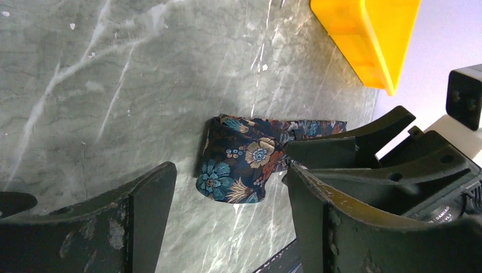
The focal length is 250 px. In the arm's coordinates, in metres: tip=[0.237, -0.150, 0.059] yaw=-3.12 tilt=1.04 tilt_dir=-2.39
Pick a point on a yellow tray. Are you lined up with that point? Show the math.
Yellow tray: at (369, 25)
Where the gripper would land, going straight down: (176, 149)
Offset right in the picture ≈ 0.204 m
Offset up in the picture ≈ 0.105 m
Picture right, in the arm's axes = (cos(yaw), sin(yaw)) = (cos(-3.12), sin(-3.12)) = (-1.000, -0.022)
Picture up, in the arm's axes = (-sin(yaw), cos(yaw)) = (0.022, -1.000)
Move = offset right * picture right + offset up * picture up = 0.204 * (-1.000, -0.022) + 0.105 * (0.022, -1.000) = (-0.202, -0.109) m
Goal = tip + move = (0.237, -0.150) + (-0.202, -0.109) = (0.035, -0.259) m
Length of the move = sqrt((-0.202)^2 + (-0.109)^2) = 0.230 m
Lined up (within 0.02 m)? 0.230 >= 0.02, so no
